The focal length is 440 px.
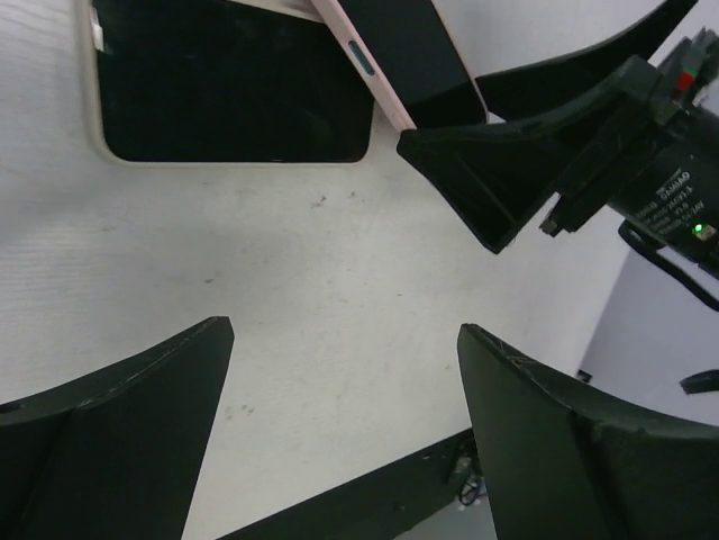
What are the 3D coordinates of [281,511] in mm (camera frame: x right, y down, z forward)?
(-64, 199, 371)

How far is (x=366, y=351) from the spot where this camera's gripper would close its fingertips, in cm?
21.8

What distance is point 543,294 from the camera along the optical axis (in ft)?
1.788

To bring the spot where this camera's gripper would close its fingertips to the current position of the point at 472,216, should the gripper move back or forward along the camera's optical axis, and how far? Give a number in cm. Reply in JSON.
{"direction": "forward", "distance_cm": 7.4}

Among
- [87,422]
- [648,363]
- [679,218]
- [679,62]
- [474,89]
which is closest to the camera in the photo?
[87,422]

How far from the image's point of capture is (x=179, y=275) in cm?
23.4

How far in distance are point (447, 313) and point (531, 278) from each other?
0.150m

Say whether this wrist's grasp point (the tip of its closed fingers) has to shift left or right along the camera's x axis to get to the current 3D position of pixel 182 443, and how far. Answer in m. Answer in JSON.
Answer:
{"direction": "left", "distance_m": 0.039}

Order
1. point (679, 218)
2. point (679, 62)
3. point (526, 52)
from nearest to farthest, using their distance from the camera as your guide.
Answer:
point (679, 62)
point (679, 218)
point (526, 52)

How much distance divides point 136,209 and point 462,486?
1.859 feet

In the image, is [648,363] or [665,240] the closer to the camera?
[665,240]

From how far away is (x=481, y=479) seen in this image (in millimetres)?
611

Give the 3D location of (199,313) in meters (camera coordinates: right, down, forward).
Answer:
(-0.090, 0.022, 0.250)

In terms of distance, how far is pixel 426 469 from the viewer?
0.519m

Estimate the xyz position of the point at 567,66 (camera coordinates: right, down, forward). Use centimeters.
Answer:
(11.6, -11.5, 24.1)

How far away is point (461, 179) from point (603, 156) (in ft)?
0.221

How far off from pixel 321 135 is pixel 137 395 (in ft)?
0.625

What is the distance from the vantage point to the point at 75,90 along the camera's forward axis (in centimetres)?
17.5

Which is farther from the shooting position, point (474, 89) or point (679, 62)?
point (474, 89)

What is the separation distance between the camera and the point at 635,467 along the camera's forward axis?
53mm

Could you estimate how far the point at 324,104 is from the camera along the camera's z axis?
240mm

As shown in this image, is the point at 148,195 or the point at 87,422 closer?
the point at 87,422

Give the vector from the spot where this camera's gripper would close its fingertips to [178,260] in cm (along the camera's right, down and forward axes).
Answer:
(-8.9, -2.5, 8.1)

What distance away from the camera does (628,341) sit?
2.476 ft

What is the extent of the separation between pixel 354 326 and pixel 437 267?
94 mm

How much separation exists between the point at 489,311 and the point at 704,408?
0.485 m

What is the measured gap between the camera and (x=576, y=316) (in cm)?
66.1
